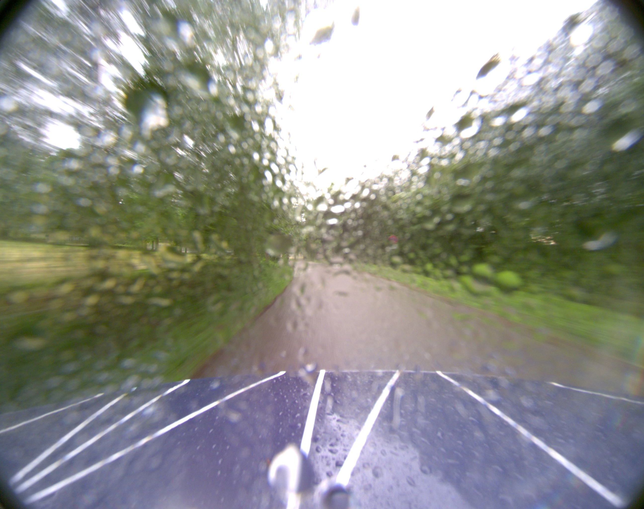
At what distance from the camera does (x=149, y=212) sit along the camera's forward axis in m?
9.44

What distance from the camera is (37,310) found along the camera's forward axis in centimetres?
505

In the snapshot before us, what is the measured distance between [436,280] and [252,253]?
11219 mm

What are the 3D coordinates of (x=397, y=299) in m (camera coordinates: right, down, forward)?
(2.79, 1.58, 8.50)

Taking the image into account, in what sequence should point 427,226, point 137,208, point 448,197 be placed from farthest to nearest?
point 137,208, point 427,226, point 448,197

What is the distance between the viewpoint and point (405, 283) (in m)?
11.9

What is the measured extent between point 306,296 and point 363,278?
6.90 m

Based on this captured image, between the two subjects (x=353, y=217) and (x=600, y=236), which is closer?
(x=600, y=236)

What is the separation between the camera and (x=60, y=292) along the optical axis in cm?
644

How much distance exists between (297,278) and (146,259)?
30.9ft

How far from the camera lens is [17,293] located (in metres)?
5.11

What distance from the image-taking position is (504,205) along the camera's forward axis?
10334 millimetres

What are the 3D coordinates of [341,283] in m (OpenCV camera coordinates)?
(1.02, 1.50, 12.81)

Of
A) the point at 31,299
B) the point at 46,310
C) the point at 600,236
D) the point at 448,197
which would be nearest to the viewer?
the point at 46,310

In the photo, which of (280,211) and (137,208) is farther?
(137,208)

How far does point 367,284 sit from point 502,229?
15.7m

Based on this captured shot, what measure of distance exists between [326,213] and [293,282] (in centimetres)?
2254

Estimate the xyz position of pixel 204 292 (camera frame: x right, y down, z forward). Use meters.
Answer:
(-4.55, 1.38, 8.67)

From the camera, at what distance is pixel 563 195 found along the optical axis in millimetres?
9955

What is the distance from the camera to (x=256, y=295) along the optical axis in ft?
34.1

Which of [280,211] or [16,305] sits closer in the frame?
[16,305]

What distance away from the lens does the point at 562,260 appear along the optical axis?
9.20 m

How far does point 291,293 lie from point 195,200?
5491 millimetres
